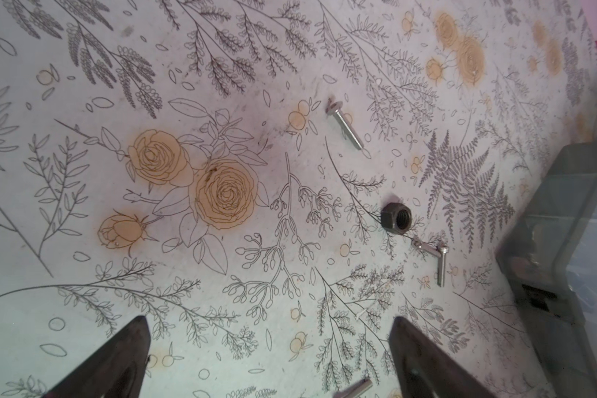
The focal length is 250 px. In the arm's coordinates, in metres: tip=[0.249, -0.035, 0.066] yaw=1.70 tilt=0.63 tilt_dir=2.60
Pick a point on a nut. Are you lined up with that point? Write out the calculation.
Nut: at (390, 218)
Where the gripper would land if lowered vertically: (233, 276)
Gap right in the image ~ 0.118 m
Gap up in the image ~ 0.028 m
Image right, in the arm's axes = (cos(yaw), sin(yaw)) = (cos(1.70), sin(1.70)) = (-0.129, 0.992)
Image up, in the arm's axes = (-sin(yaw), cos(yaw)) = (-0.992, -0.129)
Move = gap right * image right + gap up * image up = 0.118 * (-0.129, 0.992) + 0.028 * (-0.992, -0.129) = (-0.043, 0.113) m
Goal = tip + move = (0.249, -0.035) + (-0.043, 0.113) = (0.206, 0.078) m
Distance to move = sqrt((-0.043)**2 + 0.113**2) = 0.121 m
Lined up (within 0.02 m)? 0.121 >= 0.02, so no
